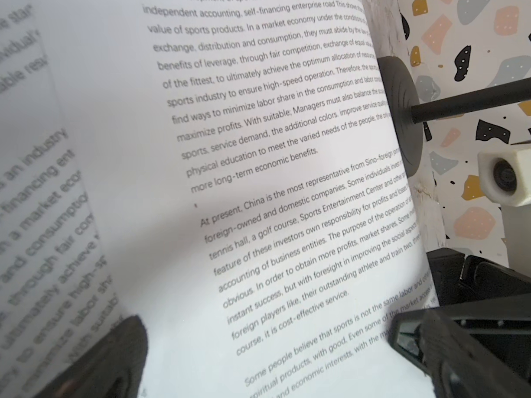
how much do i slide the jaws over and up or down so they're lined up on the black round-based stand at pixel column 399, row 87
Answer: right: 11.2 centimeters, up: 2.9 centimeters
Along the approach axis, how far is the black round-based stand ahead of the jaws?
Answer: 20.8 centimeters
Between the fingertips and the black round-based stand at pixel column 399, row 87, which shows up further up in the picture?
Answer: the black round-based stand at pixel column 399, row 87
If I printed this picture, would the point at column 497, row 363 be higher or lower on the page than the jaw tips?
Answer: lower
